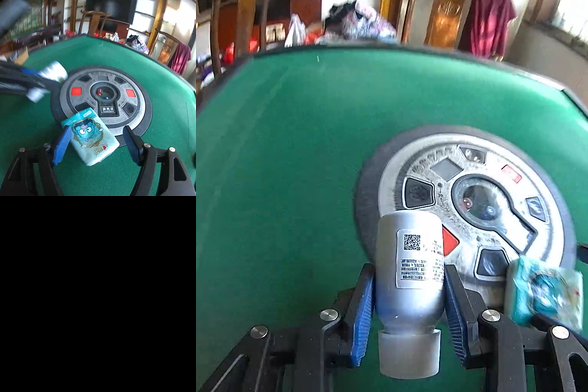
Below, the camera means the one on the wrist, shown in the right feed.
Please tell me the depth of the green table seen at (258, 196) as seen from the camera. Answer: 7.9 inches
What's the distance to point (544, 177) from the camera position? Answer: 10.1 inches
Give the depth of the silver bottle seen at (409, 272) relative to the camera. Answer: 4.0 inches
